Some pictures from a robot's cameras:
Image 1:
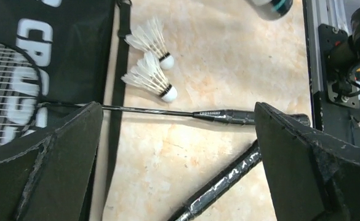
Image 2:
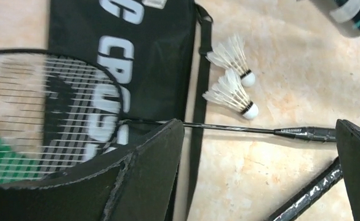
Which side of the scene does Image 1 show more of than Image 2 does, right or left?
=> right
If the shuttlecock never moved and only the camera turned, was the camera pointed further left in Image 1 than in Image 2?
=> no
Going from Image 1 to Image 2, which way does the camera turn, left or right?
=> left
